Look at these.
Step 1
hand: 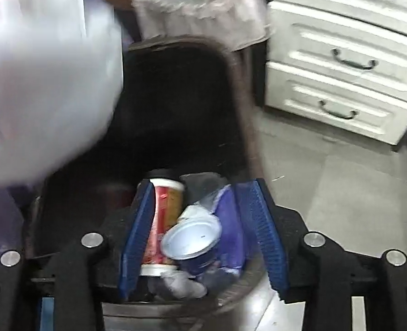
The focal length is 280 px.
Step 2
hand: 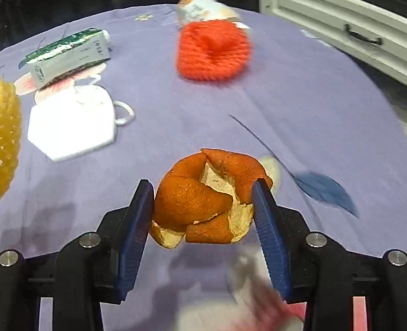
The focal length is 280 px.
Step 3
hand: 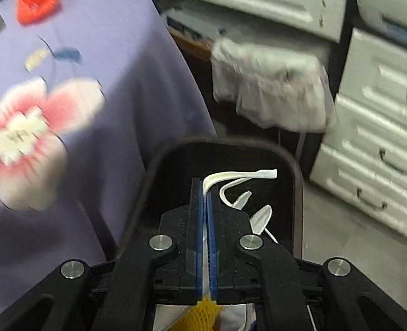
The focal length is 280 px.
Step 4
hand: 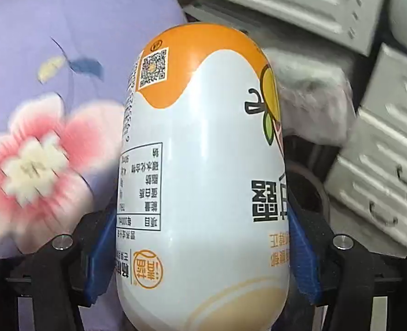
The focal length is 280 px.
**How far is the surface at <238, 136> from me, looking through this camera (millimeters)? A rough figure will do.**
87 millimetres

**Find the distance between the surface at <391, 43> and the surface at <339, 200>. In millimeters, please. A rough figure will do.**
591 millimetres

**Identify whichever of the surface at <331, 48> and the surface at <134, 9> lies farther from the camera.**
The surface at <331, 48>

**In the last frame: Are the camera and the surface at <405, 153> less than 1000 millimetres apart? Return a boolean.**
True

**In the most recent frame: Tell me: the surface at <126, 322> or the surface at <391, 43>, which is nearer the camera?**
The surface at <126, 322>

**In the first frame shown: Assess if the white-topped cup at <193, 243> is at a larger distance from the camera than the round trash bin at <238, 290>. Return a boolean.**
True

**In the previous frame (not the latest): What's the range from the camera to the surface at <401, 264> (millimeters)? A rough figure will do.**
722 millimetres

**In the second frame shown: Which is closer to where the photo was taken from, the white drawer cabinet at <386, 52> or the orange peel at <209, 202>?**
The orange peel

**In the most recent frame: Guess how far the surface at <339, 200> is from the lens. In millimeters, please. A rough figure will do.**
894 millimetres

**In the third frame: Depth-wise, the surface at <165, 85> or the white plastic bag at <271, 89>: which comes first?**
The surface at <165, 85>

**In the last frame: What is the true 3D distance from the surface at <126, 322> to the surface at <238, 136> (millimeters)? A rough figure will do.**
271 millimetres

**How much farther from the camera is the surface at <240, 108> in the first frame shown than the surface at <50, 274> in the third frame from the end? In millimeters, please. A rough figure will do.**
184 millimetres

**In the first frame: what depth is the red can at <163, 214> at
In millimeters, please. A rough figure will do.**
452 millimetres

